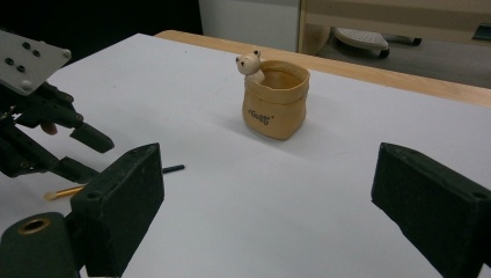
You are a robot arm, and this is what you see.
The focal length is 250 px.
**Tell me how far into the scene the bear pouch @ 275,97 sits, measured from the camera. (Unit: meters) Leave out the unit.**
0.282

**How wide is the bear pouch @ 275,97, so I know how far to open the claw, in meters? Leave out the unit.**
0.075

